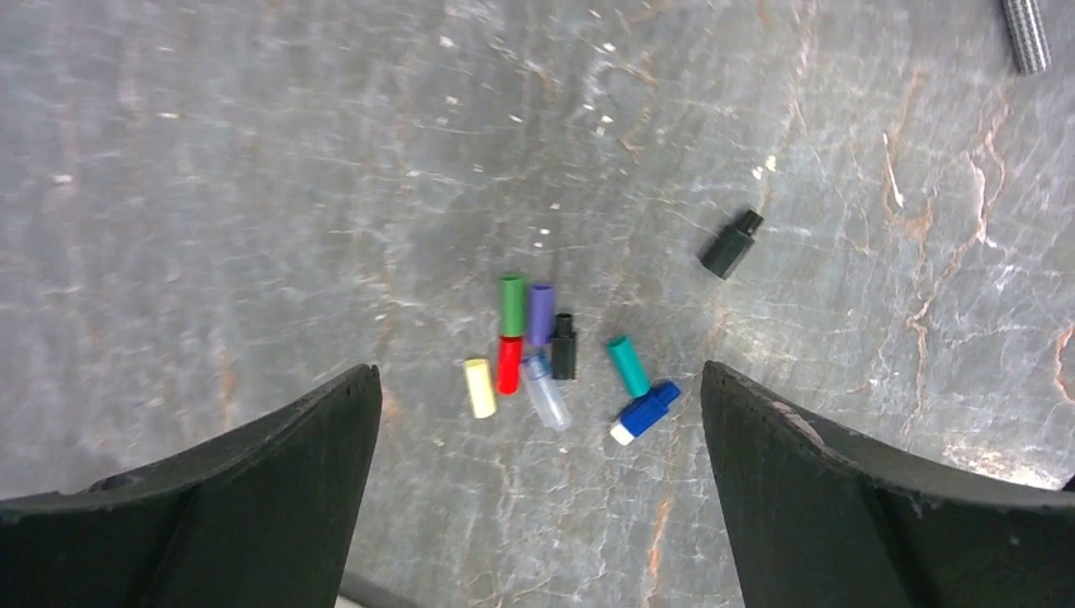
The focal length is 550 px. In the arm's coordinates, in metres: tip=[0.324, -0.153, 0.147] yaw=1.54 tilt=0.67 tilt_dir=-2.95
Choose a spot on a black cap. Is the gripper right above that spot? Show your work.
Black cap: pixel (566, 332)
Going straight down, the gripper lands at: (587, 280)
Error right in the image ≈ -0.010 m
Error up in the image ≈ -0.025 m
Image right, in the arm's axes = (cos(yaw), sin(yaw)) = (cos(1.54), sin(1.54)) = (0.031, 1.000)
Image up, in the arm's axes = (-sin(yaw), cos(yaw)) = (-1.000, 0.031)
Move = error right × image right + error up × image up = -0.010 × (0.031, 1.000) + (-0.025) × (-1.000, 0.031) = (0.025, -0.011) m
Target = tip + move = (0.324, -0.153) + (0.025, -0.011) = (0.349, -0.164) m
Length of the move = √(0.025² + (-0.011)²) = 0.027 m
Lined up (within 0.02 m)? 0.027 ≥ 0.02, so no
